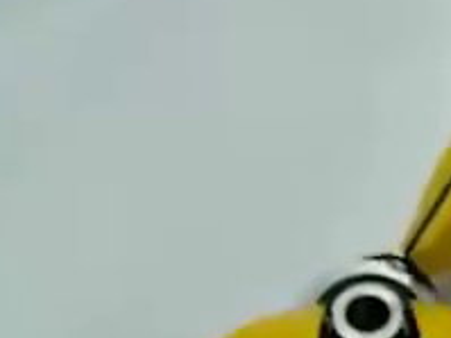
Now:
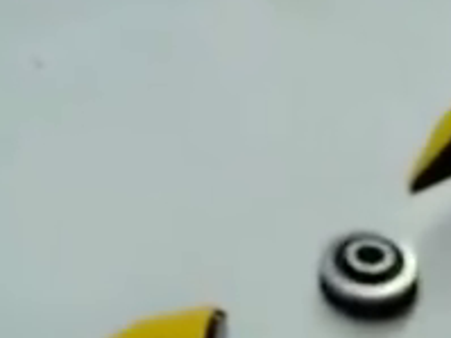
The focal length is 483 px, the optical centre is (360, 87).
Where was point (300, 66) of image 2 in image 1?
[276, 16]
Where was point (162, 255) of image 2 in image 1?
[106, 321]
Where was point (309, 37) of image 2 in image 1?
out of view
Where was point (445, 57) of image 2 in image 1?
out of view
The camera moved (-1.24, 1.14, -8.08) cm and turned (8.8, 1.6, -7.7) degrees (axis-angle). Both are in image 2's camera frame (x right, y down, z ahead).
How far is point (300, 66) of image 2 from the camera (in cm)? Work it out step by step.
In image 1: (276, 16)
Lens distortion: small
With the camera's turn undone = (276, 16) rotated by (-8.8, -1.6, 7.7) degrees = (268, 79)
Parallax in x = 268 - 300 = -32 px
Pixels from centre = 268 - 360 = -92 px
Depth = (focal length × move right - pixels from centre × move ahead) / parallax = (483 × (-1.24) - (-92) × (-8.08)) / (-32) = (-598.92 - 743.36) / (-32) = -1342.28 / (-32) = 41.9 cm
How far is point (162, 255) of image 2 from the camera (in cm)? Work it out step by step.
In image 1: (106, 321)
Lens distortion: too large to triangulate
Estimated depth ≈ 20.4 cm
